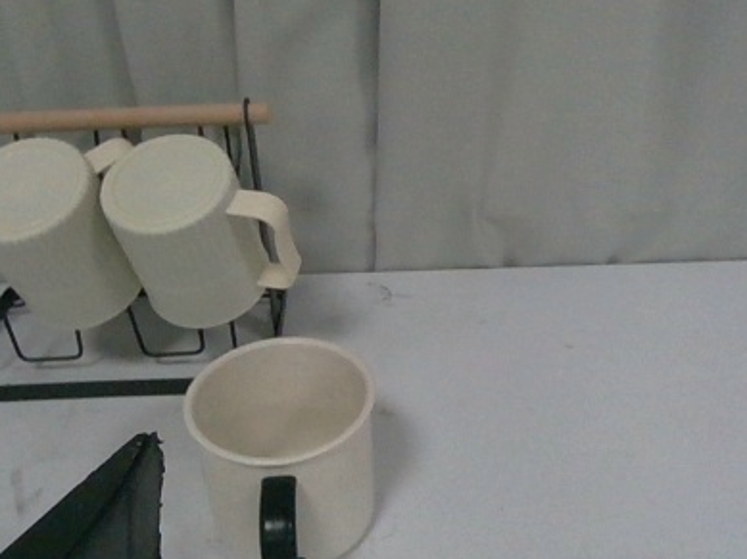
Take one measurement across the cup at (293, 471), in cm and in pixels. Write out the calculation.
Real size ≈ 8.2 cm
Edges: (204, 471), (371, 471)
Size in pixels = 371 − 204 = 167 px
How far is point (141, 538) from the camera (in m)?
0.090
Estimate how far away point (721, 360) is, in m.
0.527
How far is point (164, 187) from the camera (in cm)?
42.0
